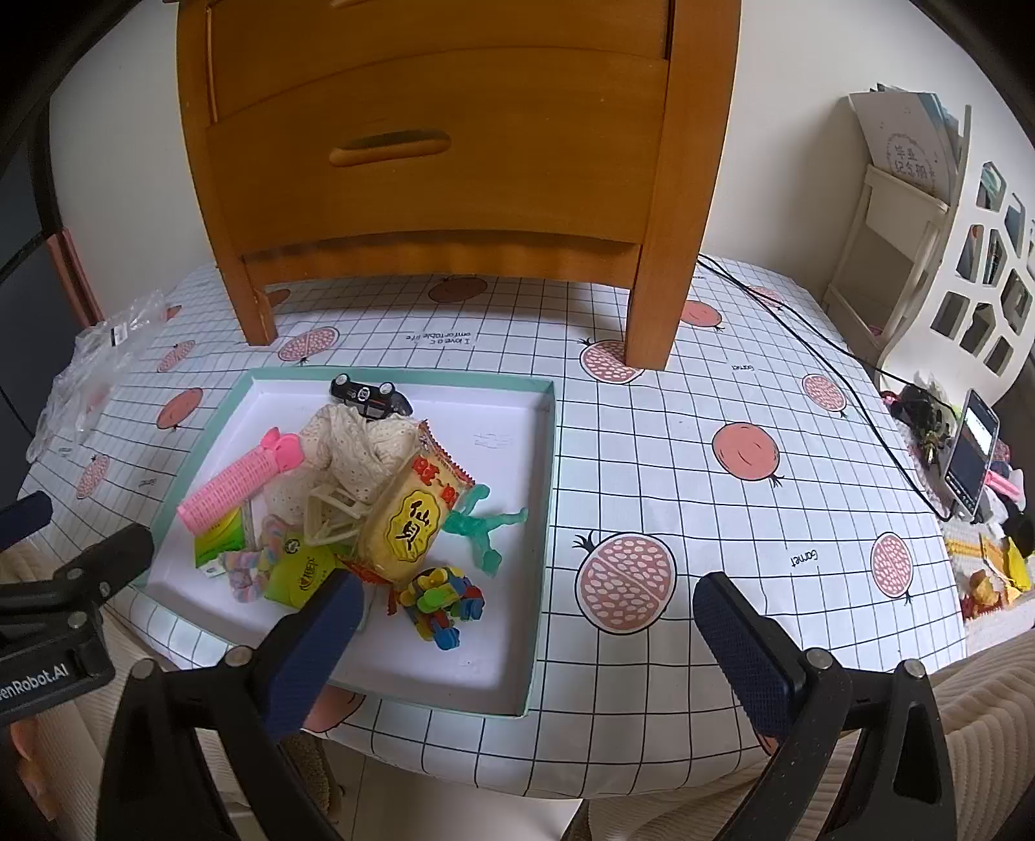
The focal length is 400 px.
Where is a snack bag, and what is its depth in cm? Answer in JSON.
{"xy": [407, 515], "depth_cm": 22.0}
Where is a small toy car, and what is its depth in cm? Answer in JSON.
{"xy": [375, 401], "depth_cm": 29.1}
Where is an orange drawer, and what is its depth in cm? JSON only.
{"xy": [544, 141], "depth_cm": 20.6}
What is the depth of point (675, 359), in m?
0.38
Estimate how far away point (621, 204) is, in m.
0.24
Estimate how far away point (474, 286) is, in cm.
46.3
